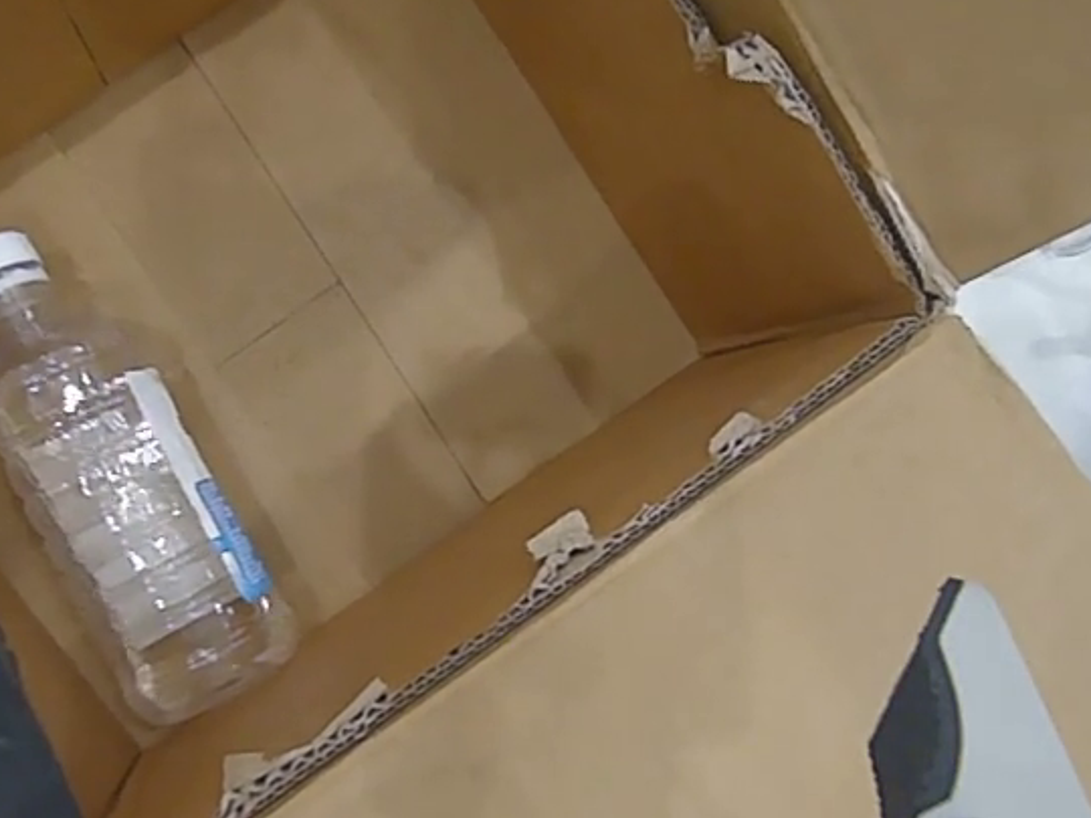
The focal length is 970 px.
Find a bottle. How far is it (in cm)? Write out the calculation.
Position in the image: (120, 493)
Endpoints: (27, 508), (182, 425)
Size in pixels = √((182 − 27)² + (508 − 425)²) = 176 px
Actual size ≈ 6.3 cm
Distance = focal length × actual size / size in pixels = 970 × 6.3 / 176 = 34.7 cm
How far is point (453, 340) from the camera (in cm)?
39.5
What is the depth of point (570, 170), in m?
0.394
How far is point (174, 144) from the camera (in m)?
0.376
